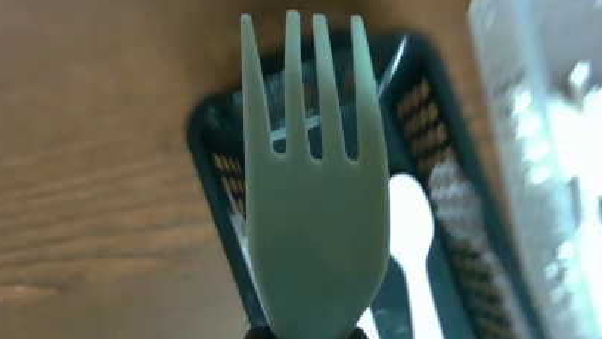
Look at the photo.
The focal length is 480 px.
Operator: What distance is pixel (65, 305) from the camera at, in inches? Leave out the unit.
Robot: 12.2
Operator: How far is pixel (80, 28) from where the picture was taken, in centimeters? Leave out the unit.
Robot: 32.5
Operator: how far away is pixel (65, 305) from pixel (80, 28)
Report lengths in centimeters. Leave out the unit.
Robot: 18.5
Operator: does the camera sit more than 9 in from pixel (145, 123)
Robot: Yes
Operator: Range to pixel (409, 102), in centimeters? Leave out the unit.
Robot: 28.7
